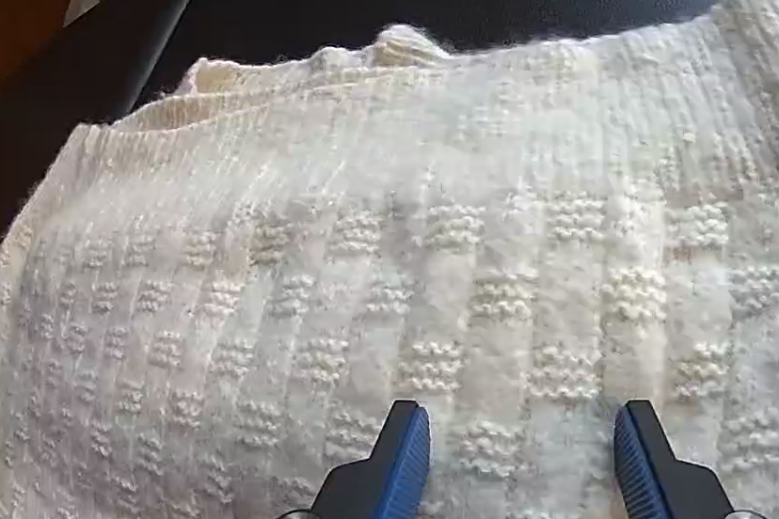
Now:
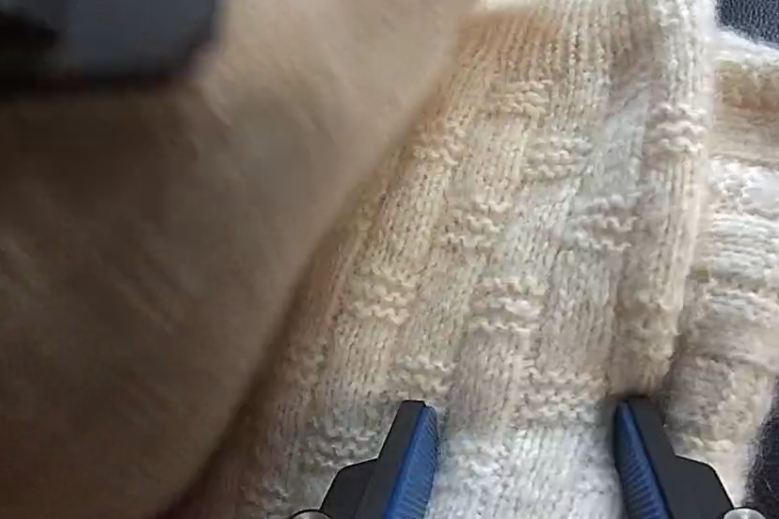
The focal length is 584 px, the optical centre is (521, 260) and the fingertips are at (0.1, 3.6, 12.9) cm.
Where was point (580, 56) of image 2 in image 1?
[747, 171]
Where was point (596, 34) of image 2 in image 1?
[757, 150]
